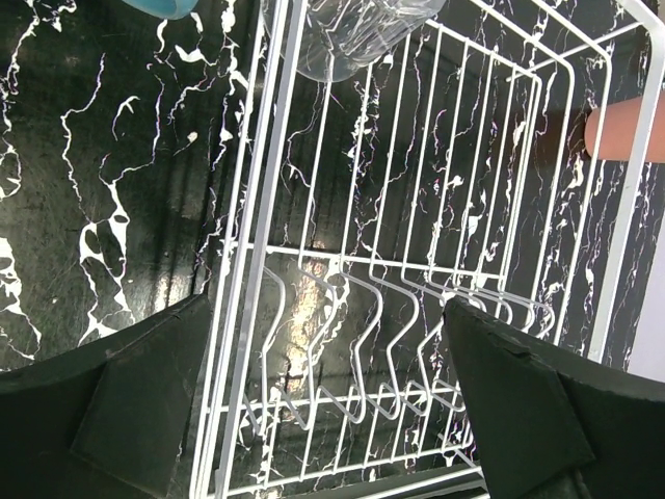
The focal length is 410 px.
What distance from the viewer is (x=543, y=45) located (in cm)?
41.4

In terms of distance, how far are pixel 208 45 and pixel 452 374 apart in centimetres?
35.8

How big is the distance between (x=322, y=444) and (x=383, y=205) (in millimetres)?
205

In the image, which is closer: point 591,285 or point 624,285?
point 591,285

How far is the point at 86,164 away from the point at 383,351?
0.865 feet

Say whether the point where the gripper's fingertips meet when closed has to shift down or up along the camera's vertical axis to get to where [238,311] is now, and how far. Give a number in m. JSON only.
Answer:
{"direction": "down", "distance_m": 0.021}

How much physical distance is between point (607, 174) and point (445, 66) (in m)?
0.309

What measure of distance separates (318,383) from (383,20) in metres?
0.257

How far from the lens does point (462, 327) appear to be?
130mm

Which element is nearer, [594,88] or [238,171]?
[238,171]

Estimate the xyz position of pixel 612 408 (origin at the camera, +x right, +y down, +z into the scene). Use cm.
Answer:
(4.3, 2.4, 6.2)

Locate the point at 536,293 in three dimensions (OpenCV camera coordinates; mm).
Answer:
(236, 47, 468)

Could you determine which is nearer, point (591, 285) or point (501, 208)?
point (501, 208)

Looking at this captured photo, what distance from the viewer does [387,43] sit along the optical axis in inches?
8.87

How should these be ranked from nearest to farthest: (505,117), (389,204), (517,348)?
1. (517,348)
2. (389,204)
3. (505,117)

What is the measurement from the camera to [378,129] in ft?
1.056

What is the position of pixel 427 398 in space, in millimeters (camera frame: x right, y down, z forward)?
(88, 137, 380)

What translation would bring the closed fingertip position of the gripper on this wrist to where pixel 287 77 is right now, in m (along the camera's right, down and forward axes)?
(-0.017, -0.089, 0.012)

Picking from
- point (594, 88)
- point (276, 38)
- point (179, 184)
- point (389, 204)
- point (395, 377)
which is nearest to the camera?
point (276, 38)

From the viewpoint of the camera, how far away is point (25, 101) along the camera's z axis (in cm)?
20.6

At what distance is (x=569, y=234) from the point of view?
19.20 inches

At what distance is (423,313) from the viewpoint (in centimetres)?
37.6

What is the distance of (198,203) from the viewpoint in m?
0.258

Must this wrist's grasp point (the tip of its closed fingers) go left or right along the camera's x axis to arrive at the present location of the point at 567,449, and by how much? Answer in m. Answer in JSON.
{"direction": "right", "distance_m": 0.044}

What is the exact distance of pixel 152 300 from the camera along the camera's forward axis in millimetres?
252

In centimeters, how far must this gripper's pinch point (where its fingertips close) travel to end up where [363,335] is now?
19.5

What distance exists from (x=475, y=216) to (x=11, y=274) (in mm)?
362
